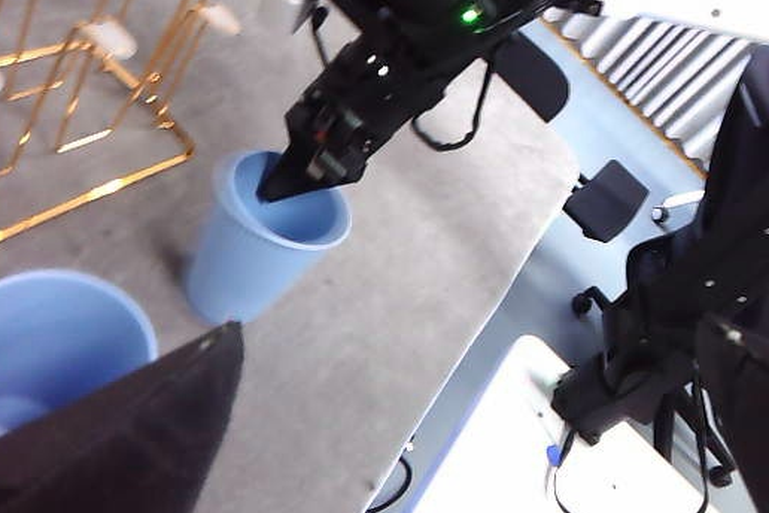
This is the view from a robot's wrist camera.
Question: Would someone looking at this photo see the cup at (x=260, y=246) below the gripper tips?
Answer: no

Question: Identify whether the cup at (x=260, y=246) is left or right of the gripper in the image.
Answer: left

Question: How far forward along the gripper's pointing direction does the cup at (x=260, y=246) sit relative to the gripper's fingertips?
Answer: 0.26 m

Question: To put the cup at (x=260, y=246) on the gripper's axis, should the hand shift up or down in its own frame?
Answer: down

